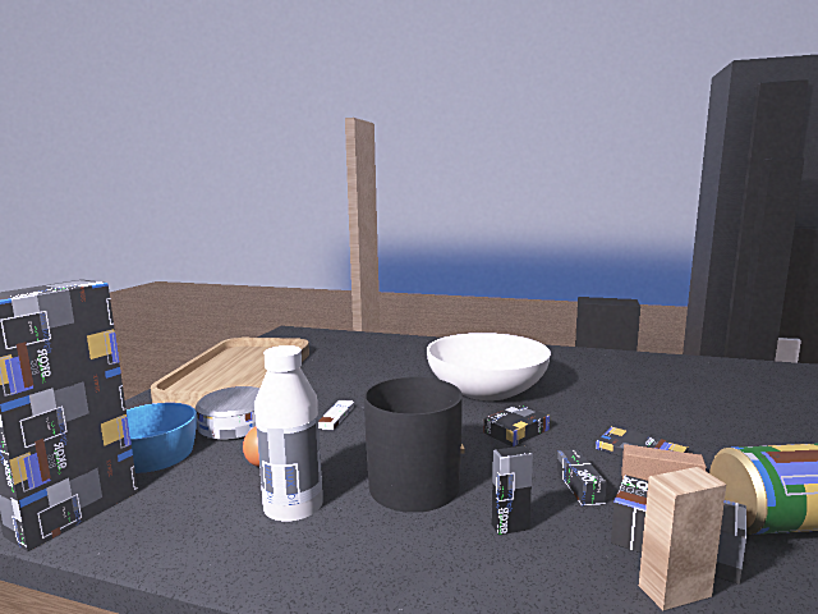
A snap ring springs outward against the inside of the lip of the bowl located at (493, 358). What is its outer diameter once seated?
16 centimetres.
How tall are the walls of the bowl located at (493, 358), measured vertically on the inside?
5 centimetres.
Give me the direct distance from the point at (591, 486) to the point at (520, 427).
12 centimetres.
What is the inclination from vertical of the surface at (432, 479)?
2 deg.
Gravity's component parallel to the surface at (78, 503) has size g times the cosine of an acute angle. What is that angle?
0 deg.
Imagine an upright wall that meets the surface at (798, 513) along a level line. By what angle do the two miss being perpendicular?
88 deg.
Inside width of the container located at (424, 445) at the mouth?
8 centimetres.
